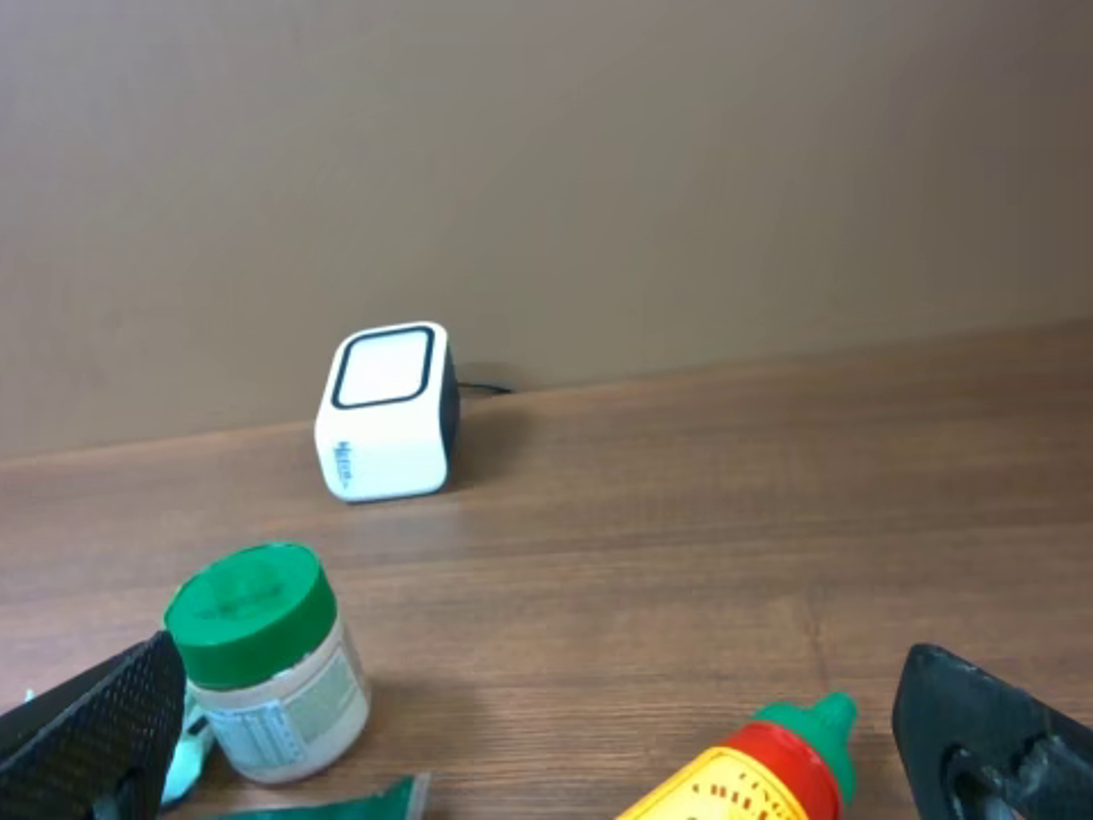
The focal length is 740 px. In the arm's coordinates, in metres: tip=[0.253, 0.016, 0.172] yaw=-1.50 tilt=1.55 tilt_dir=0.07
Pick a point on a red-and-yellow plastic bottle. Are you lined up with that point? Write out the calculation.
Red-and-yellow plastic bottle: at (777, 775)
Spot straight below the gripper: below the image
Error right in the image ≈ 0.050 m
Error up in the image ≈ 0.086 m
Image right, in the arm's axes = (cos(yaw), sin(yaw)) = (cos(-1.50), sin(-1.50)) = (0.071, -0.997)
Image up, in the arm's axes = (-sin(yaw), cos(yaw)) = (0.997, 0.071)
Move = error right * image right + error up * image up = 0.050 * (0.071, -0.997) + 0.086 * (0.997, 0.071) = (0.089, -0.044) m
New position = tip + move = (0.253, 0.016) + (0.089, -0.044) = (0.342, -0.028) m
Distance to move = sqrt(0.089^2 + (-0.044)^2) = 0.099 m
Lined up (within 0.02 m)? 0.099 >= 0.02, so no
